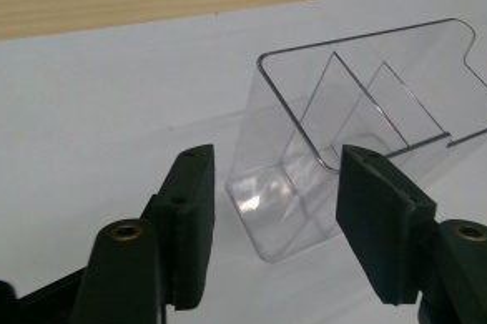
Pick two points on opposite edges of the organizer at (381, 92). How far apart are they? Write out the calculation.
Real size ≈ 15.5 cm
Opposite edges: (226, 181), (467, 61)
Apparent size = √((467 − 226)² + (181 − 61)²) = 269 px
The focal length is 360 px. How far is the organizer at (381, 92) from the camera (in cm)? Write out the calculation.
Depth = focal length × real size / apparent size = 360 × 15.5 / 269 = 20.7 cm
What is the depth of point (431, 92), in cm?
21.7
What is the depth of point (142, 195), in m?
0.22
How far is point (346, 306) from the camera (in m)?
0.20
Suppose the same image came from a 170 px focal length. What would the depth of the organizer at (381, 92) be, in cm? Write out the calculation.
Depth = focal length × real size / apparent size = 170 × 15.5 / 269 = 9.8 cm
